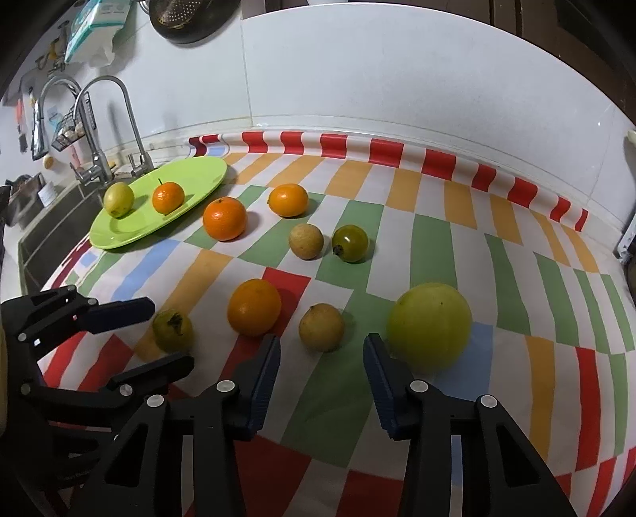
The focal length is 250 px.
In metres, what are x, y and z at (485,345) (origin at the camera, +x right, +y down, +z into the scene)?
(0.111, 0.049, 0.134)

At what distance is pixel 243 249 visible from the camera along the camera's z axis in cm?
20.3

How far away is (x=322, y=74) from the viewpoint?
0.855 feet

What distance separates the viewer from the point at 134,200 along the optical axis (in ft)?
0.864

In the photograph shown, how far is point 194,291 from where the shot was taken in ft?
0.564

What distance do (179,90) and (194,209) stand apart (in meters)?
0.325

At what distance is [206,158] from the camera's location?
1.066 feet

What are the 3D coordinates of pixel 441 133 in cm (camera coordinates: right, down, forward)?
(16.4, -19.2, 26.7)

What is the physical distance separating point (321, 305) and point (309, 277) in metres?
0.046

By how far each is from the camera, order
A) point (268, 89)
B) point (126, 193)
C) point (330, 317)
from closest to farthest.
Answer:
point (330, 317)
point (126, 193)
point (268, 89)

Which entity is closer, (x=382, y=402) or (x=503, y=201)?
(x=382, y=402)

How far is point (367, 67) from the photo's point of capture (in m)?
0.234

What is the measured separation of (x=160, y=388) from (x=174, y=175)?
345mm

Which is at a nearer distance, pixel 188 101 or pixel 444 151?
pixel 444 151

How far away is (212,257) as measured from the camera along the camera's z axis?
197 mm

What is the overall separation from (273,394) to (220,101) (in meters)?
0.452

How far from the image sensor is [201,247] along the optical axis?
0.207 meters

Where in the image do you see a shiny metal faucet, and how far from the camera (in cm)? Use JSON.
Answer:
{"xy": [134, 127], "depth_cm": 30.2}
